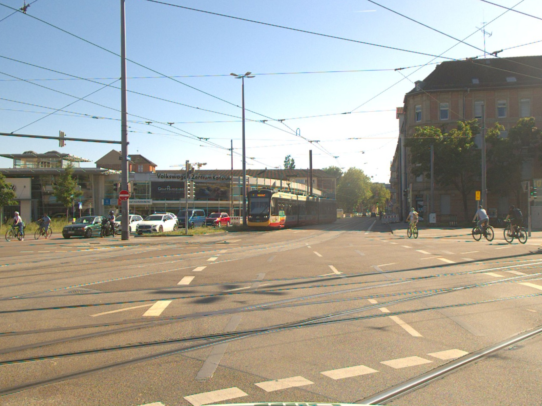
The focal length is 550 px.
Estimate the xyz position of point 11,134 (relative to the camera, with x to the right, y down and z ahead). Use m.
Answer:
(-15.51, -3.90, 32.56)

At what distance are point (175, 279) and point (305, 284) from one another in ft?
9.63

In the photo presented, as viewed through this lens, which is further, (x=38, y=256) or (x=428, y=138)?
(x=428, y=138)

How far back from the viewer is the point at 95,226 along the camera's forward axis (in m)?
36.4

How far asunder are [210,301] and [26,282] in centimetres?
518

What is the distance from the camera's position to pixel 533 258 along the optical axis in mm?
17038

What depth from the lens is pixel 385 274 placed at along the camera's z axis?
12.8 m

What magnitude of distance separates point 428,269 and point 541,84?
59.0m

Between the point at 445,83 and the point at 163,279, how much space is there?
6156cm

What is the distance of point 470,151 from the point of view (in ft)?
184

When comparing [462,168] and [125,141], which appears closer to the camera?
[125,141]

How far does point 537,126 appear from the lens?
6436 centimetres

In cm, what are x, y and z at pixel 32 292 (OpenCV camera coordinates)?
(-457, 164, 1045)

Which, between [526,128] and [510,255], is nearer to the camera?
[510,255]

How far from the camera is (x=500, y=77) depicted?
65966mm

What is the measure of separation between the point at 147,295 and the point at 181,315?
2.17m

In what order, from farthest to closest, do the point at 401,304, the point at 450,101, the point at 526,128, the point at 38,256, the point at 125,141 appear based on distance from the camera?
the point at 450,101 > the point at 526,128 > the point at 125,141 > the point at 38,256 > the point at 401,304

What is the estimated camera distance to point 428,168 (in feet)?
197

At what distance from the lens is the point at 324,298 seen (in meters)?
9.33

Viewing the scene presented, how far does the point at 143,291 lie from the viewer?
10.4m

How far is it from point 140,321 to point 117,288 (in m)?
3.61

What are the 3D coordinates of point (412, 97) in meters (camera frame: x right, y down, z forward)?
(17.63, -12.57, 68.38)

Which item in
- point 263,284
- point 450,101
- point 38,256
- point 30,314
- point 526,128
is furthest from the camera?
point 450,101
